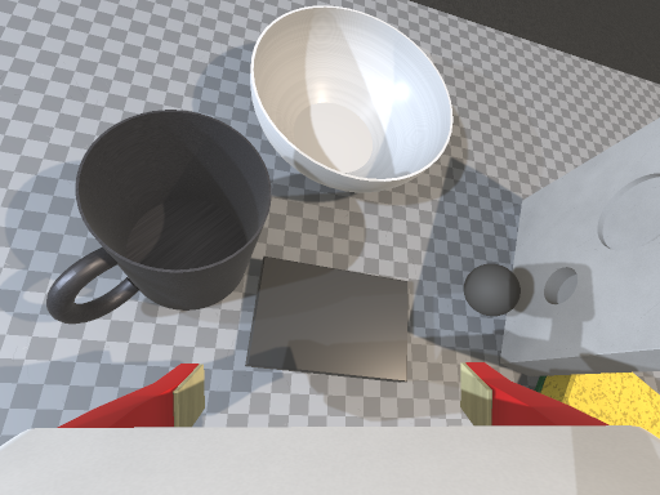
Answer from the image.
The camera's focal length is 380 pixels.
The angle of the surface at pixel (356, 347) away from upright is 90 degrees.
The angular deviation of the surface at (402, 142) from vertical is 45 degrees.
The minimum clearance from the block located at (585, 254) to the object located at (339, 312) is 8.5 cm.
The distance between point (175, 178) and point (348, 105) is 17.0 cm.
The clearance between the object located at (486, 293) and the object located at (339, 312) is 4.7 cm.
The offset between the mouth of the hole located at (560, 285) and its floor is 1.2 cm.
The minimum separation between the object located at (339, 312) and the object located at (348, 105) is 5.4 cm.
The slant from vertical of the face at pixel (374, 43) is 16 degrees.
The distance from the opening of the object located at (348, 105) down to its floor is 5.8 cm.
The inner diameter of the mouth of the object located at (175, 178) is 7.8 cm.
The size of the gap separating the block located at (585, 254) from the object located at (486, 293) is 1.1 cm.
